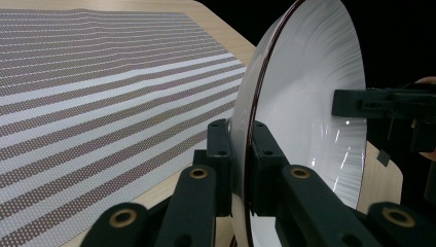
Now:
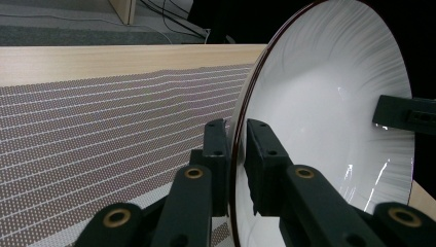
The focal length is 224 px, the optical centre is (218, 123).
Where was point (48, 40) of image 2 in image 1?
out of view
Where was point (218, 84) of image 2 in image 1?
[137, 24]
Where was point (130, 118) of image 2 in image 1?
[45, 39]
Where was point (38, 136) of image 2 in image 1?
out of view
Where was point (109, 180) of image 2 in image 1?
[23, 76]
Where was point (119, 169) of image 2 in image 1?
[34, 70]
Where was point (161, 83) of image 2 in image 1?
[79, 18]
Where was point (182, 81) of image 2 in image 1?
[100, 19]
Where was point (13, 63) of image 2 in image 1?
out of view
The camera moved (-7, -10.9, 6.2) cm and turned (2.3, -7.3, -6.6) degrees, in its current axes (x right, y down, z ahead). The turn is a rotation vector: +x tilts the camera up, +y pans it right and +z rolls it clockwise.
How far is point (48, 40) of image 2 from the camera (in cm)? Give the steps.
Match in image 1: out of view, so can't triangulate
Depth ≈ 121.0 cm
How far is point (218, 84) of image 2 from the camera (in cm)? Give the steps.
Match in image 1: (137, 24)
Lens distortion: small
Corrected for the turn = (137, 24) rotated by (-2.3, 7.3, 6.6) degrees = (180, 31)
Parallax in y = 31 − 84 = -53 px
Pixels from centre = 31 − 123 = -92 px
Depth = (focal length × move down − pixels from centre × move ahead) / parallax = (224 × (-10.9) − (-92) × 6.2) / (-53) = (-2441.6 − (-570.4)) / (-53) = -1871.2 / (-53) = 35.3 cm
